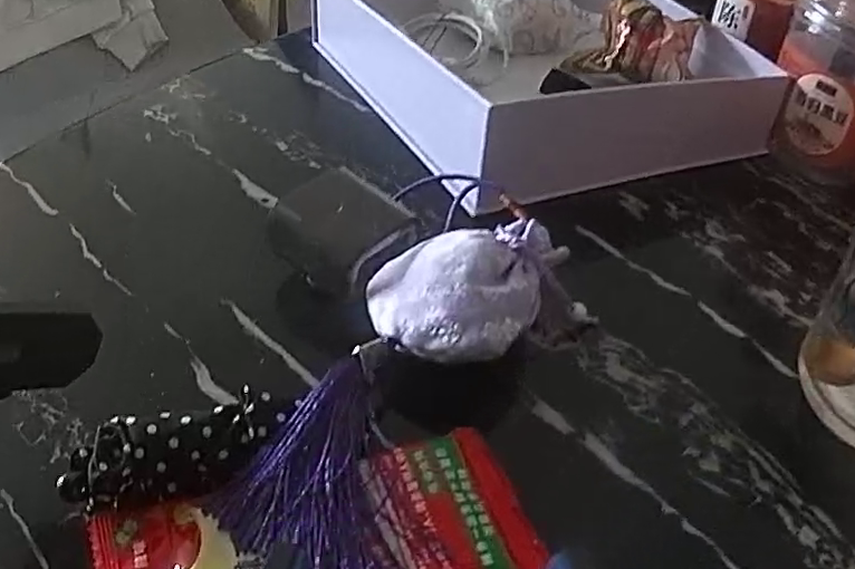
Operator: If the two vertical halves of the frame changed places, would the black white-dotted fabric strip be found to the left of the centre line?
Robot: no
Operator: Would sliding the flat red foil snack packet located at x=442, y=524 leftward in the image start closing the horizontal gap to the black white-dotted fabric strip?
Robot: yes
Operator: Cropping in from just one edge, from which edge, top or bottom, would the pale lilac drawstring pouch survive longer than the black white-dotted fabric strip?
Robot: bottom
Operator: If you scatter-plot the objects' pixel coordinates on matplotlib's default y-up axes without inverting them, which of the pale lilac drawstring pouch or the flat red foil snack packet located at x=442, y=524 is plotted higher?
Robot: the flat red foil snack packet
